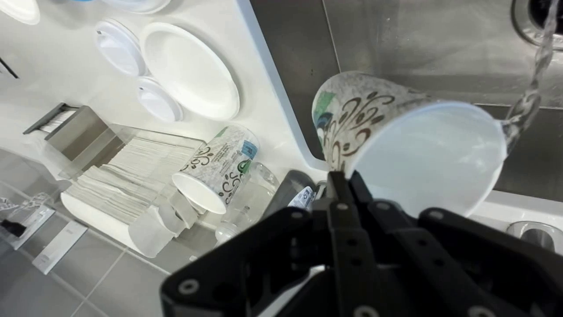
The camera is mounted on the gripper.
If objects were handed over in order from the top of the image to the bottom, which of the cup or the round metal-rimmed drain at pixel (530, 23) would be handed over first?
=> the round metal-rimmed drain
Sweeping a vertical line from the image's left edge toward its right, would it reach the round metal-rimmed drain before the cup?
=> no
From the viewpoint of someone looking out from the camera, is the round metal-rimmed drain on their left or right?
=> right
